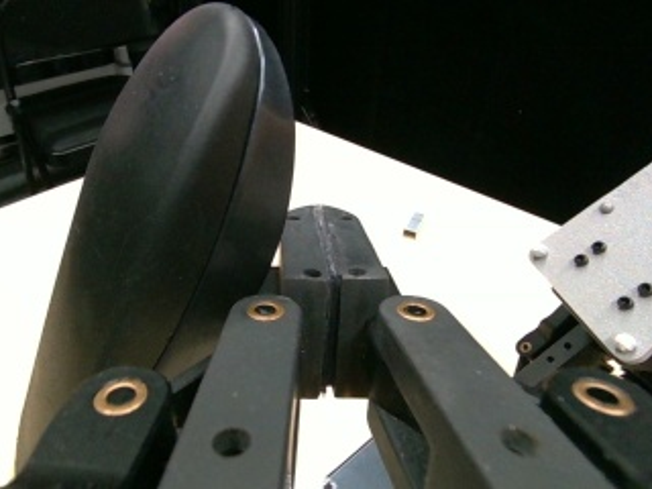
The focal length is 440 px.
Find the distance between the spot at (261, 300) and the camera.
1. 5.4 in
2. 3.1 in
2

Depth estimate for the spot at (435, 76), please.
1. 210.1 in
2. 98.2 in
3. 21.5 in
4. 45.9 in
4

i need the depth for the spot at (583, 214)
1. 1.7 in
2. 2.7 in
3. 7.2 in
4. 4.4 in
3

